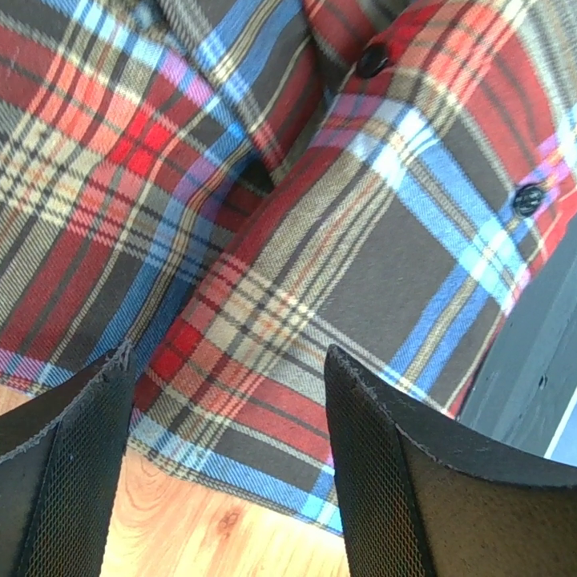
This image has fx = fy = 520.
> If the robot picked up the dark button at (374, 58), which way would it have to carry it in the image to reach the plaid shirt at (36, 179), down or up? Return JSON.
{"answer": "down"}
> left or right: which way does the plaid shirt at (36, 179) go to reach the dark button? Return JSON.
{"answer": "right"}
